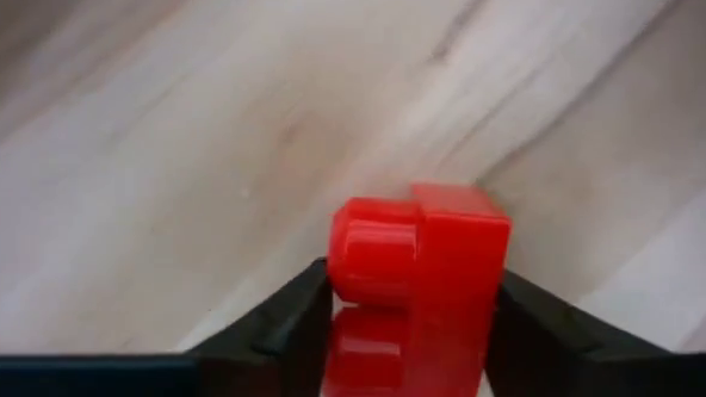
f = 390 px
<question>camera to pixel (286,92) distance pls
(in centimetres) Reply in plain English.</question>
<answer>I'd estimate 10.0 cm.</answer>
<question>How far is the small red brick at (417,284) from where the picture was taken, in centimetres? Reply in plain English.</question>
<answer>Around 8.2 cm.</answer>
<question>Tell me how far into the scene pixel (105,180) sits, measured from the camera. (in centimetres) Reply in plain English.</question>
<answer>Approximately 10.2 cm.</answer>
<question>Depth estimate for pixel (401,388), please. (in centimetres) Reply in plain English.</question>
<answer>About 8.8 cm from the camera.</answer>
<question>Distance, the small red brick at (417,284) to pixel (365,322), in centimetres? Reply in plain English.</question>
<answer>Looks like 1.8 cm.</answer>
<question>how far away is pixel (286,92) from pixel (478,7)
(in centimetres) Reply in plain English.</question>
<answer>Looks like 5.4 cm.</answer>
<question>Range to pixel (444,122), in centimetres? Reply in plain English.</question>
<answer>That's 10.5 cm.</answer>
